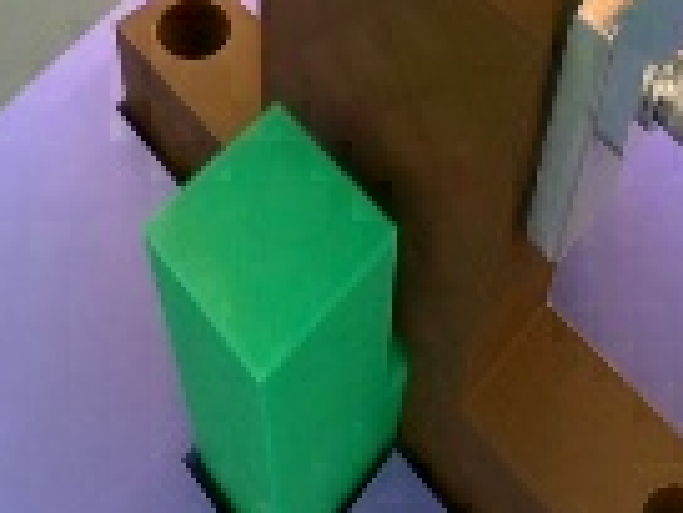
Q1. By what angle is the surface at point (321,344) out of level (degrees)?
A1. approx. 89°

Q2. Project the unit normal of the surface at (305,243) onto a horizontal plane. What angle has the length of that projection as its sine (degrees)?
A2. approx. 25°

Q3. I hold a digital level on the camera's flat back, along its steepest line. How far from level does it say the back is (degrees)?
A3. approx. 30°

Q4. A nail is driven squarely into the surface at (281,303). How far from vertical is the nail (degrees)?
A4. approx. 4°

